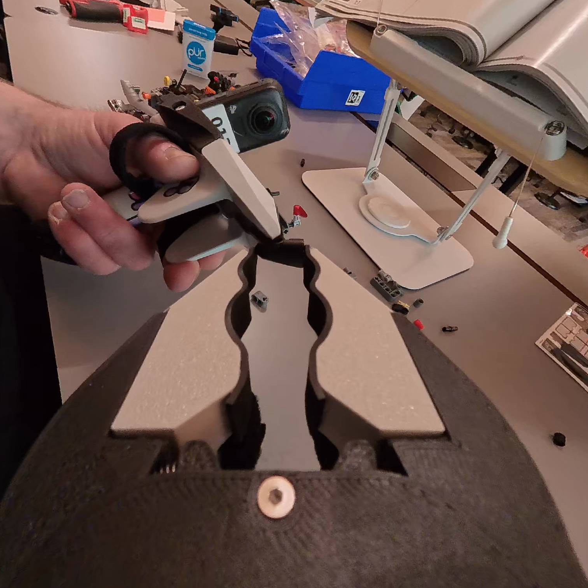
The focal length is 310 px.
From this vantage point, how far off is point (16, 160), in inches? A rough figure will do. 7in, roughly.
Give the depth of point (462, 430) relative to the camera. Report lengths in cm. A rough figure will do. That's 7cm.
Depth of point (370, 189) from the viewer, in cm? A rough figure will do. I'd estimate 46cm.
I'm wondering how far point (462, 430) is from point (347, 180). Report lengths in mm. About 445mm apart.
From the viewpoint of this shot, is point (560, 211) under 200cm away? no
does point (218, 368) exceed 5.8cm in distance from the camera yes
